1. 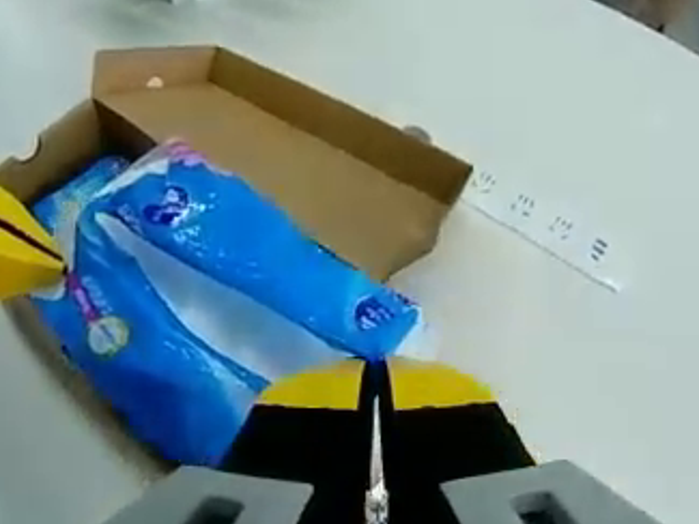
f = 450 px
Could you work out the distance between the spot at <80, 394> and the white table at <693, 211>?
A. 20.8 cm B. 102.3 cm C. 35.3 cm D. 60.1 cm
D. 60.1 cm
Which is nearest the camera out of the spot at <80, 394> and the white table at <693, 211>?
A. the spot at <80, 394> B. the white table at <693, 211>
A. the spot at <80, 394>
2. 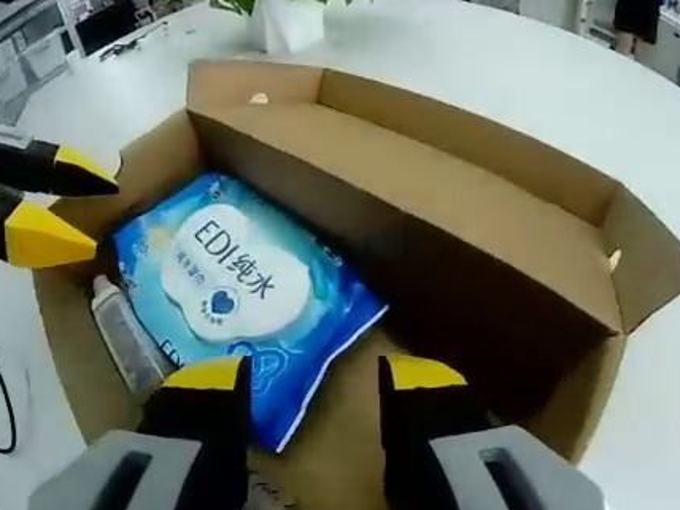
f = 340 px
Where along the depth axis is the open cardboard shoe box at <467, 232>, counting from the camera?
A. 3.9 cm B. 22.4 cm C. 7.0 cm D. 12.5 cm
D. 12.5 cm
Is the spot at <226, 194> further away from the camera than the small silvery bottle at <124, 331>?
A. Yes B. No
A. Yes
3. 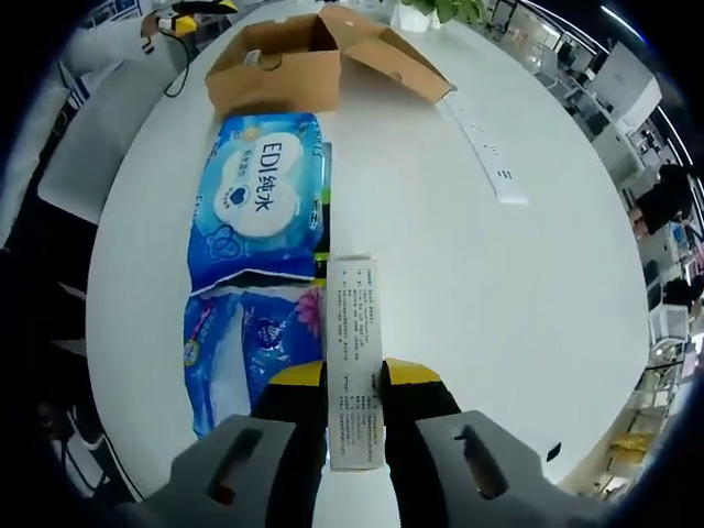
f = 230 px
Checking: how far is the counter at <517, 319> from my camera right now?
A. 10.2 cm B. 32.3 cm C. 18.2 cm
C. 18.2 cm
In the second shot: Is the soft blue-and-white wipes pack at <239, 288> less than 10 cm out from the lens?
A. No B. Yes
A. No
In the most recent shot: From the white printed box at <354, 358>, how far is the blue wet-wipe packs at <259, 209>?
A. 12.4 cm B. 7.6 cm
A. 12.4 cm
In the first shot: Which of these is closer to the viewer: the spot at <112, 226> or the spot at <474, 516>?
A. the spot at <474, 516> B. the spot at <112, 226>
A. the spot at <474, 516>
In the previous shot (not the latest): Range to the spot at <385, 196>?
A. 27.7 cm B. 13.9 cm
B. 13.9 cm
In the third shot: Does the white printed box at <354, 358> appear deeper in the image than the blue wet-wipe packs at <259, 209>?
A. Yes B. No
B. No
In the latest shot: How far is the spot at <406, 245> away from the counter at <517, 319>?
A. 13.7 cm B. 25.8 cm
A. 13.7 cm
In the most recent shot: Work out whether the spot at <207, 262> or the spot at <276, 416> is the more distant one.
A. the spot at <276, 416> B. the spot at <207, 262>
B. the spot at <207, 262>
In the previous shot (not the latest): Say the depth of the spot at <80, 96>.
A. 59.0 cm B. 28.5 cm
A. 59.0 cm
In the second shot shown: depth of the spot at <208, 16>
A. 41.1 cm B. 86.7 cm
B. 86.7 cm
